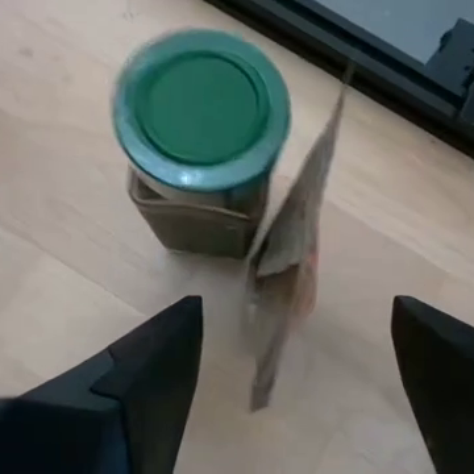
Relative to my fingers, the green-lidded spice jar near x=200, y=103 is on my left.
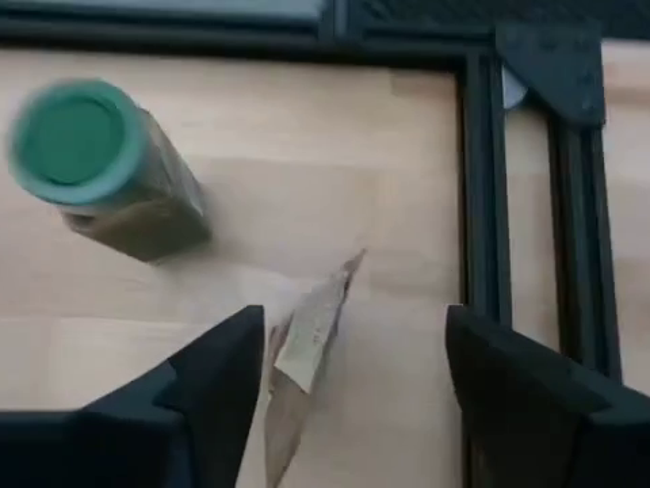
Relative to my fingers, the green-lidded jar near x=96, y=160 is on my left.
